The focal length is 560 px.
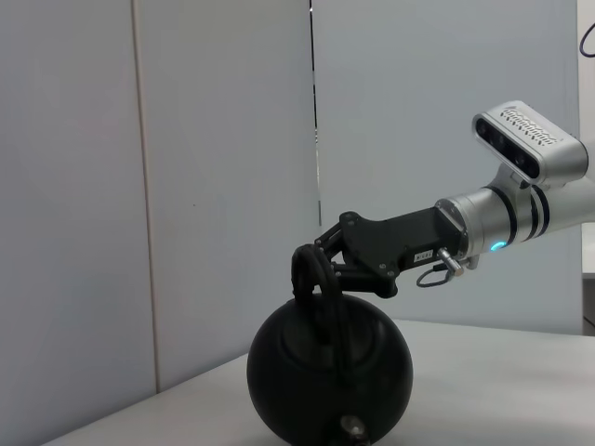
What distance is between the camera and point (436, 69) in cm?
86.3

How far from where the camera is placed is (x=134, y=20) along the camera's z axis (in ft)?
2.041

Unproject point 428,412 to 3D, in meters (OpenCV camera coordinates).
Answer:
(0.130, 0.178, 0.543)

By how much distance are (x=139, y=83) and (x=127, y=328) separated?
26.7 cm

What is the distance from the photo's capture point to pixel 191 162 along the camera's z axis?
2.273ft

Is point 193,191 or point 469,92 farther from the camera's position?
point 469,92

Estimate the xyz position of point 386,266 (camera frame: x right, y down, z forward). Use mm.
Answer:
(75, 33, 449)

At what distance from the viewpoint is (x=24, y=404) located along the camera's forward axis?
0.509 metres

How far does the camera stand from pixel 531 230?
0.499 m

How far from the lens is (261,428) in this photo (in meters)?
0.526

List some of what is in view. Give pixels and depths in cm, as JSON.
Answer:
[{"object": "teapot", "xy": [327, 376], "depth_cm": 39.4}]

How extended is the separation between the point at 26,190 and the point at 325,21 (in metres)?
0.609

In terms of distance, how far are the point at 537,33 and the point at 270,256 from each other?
1.606 feet

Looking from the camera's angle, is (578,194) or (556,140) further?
(578,194)

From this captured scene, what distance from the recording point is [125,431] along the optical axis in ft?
1.770

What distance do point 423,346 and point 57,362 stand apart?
46.2cm

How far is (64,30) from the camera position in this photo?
54.6 cm

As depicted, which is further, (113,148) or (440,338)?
(440,338)
